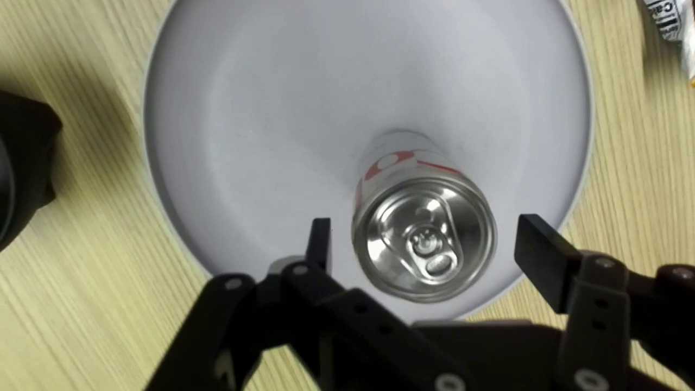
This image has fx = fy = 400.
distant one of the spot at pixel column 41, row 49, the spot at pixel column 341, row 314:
the spot at pixel column 41, row 49
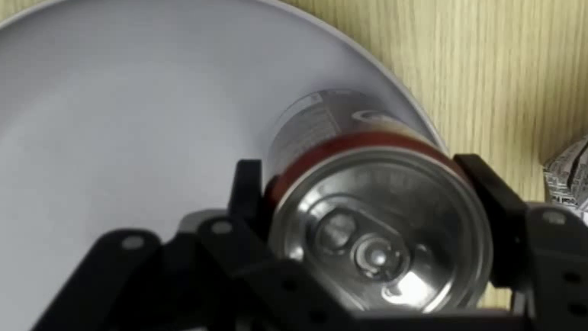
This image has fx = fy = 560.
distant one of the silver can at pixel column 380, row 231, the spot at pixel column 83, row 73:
the spot at pixel column 83, row 73
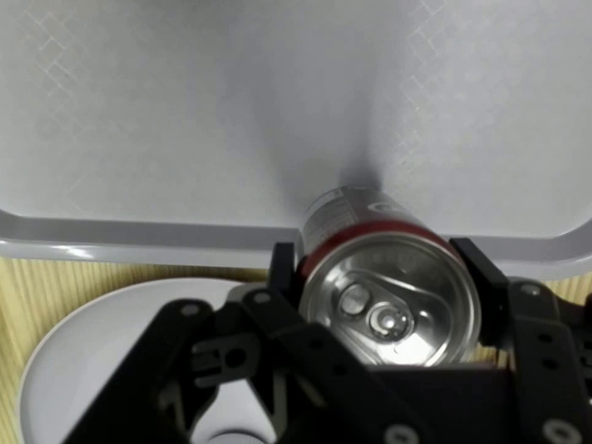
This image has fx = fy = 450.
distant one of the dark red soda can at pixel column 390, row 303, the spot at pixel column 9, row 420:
the spot at pixel column 9, row 420
